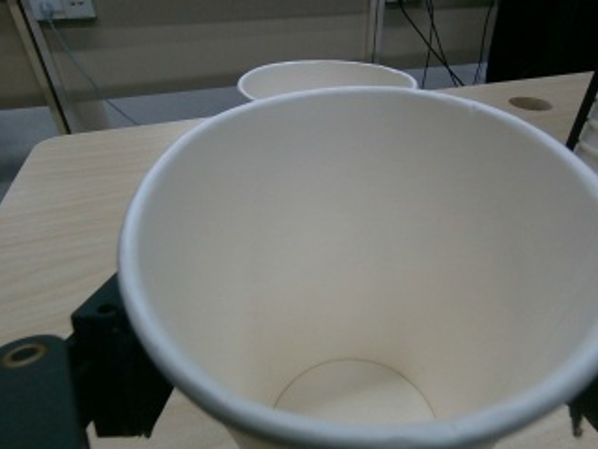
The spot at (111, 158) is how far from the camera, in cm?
38.6 cm
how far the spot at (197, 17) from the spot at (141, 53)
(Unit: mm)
239 mm
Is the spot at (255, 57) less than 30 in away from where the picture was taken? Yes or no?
No
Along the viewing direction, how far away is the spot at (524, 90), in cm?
51.3 cm
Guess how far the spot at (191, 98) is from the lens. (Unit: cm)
167.9 cm
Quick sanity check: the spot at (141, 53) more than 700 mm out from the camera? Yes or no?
Yes
